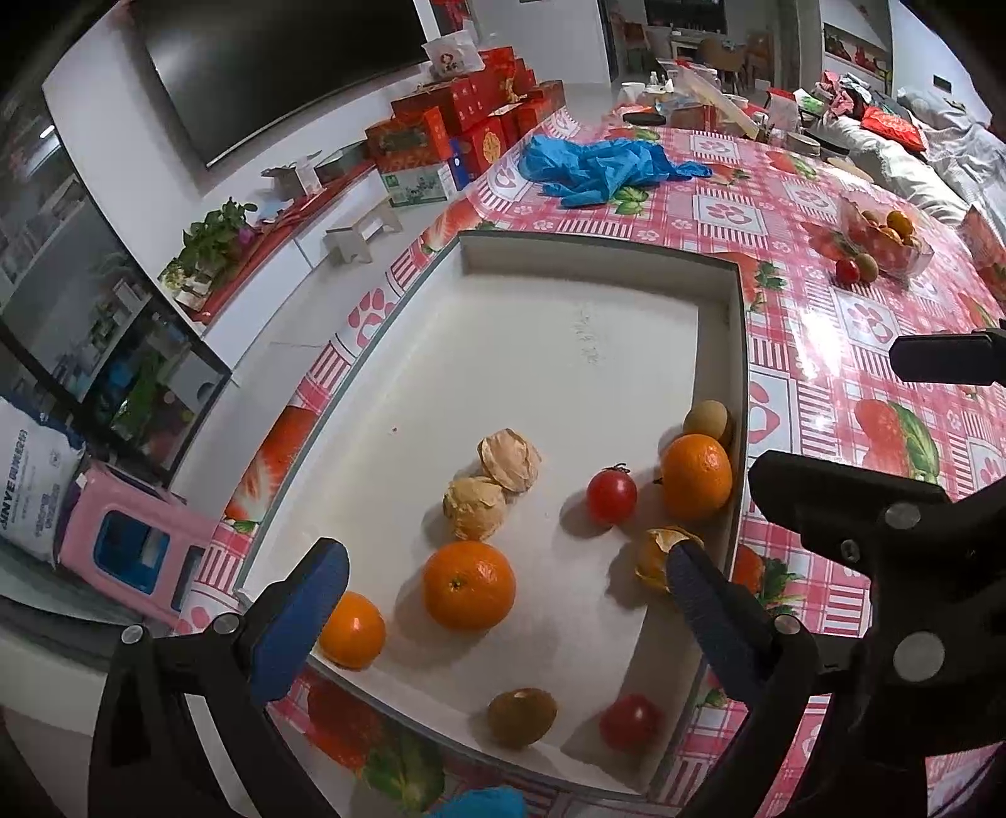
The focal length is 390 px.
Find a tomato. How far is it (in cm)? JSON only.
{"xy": [613, 493], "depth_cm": 15.9}
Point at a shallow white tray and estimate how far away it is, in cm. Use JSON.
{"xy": [585, 345], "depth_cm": 23.1}
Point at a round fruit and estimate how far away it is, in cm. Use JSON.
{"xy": [469, 583], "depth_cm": 13.9}
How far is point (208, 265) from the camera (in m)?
1.065
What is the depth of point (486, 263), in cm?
28.5
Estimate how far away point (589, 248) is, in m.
0.246
